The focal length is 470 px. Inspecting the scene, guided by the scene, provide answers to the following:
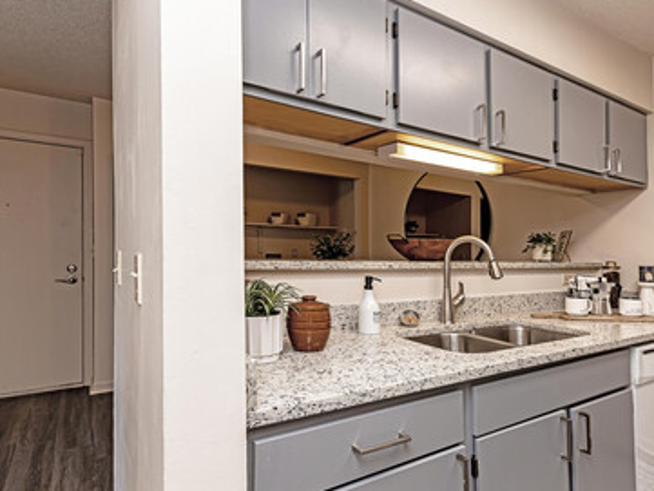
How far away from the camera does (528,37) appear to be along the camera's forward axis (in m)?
1.93

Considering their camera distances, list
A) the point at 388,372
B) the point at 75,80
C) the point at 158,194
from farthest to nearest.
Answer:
the point at 75,80 > the point at 388,372 > the point at 158,194

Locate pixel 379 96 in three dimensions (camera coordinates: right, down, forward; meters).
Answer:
(0.18, -0.48, 1.54)

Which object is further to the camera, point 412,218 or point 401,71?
point 412,218

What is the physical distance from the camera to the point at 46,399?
3801mm

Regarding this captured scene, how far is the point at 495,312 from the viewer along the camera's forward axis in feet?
7.31

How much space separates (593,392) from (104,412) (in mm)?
3220

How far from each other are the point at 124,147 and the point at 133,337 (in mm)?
651

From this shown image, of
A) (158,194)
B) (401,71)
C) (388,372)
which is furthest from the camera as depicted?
(401,71)

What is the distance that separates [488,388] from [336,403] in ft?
1.65

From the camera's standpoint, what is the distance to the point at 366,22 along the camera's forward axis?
5.02ft

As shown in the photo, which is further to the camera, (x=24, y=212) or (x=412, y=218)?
(x=24, y=212)

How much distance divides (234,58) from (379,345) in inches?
38.6

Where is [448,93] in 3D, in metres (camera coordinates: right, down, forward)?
(0.46, -0.55, 1.70)

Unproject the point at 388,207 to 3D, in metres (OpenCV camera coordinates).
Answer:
(0.34, -0.20, 2.47)

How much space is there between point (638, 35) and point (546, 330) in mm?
1643

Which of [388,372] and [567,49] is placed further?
[567,49]

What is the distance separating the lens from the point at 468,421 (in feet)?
3.94

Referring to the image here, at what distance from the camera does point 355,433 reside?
102cm

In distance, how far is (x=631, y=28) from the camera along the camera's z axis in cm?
224

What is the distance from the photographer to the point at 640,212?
2.54 m

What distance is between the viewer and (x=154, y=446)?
85cm

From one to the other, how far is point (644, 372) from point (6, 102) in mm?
4494
